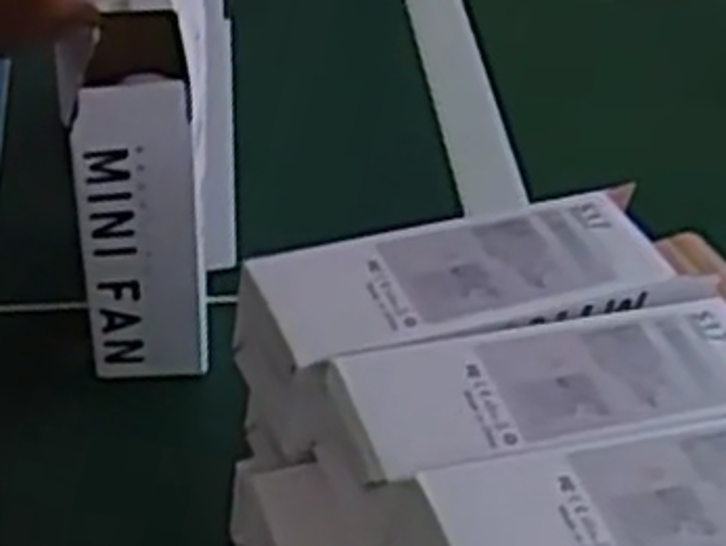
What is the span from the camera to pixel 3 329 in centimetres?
83.1

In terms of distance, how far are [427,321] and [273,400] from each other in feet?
0.26

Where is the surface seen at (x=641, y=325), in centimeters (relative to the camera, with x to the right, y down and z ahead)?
(11.3, 2.1, 59.5)

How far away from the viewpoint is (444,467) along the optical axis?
1.722 feet

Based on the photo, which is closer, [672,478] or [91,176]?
[672,478]

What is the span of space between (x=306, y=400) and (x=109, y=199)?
18.5 centimetres

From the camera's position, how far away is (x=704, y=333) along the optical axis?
596mm

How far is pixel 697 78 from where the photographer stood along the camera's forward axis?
1455mm

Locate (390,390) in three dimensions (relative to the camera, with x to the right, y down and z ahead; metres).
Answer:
(0.010, 0.045, 0.556)

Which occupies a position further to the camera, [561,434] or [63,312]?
[63,312]

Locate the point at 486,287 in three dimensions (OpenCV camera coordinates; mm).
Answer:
(51, 6, 603)

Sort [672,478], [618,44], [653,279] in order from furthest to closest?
[618,44] → [653,279] → [672,478]

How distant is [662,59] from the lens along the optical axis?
4.761ft

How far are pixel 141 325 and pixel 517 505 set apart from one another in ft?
1.03

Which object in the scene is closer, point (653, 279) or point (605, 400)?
point (605, 400)

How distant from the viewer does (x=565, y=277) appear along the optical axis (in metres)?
0.61

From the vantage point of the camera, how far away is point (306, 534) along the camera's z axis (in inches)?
22.45

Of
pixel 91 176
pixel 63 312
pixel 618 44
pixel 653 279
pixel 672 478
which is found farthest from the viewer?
pixel 618 44

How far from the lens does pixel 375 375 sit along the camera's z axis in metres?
0.56

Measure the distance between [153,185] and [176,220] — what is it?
1.02 inches

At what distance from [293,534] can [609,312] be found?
159 mm

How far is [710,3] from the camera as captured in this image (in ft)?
4.60

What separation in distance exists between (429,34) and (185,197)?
1.876 ft
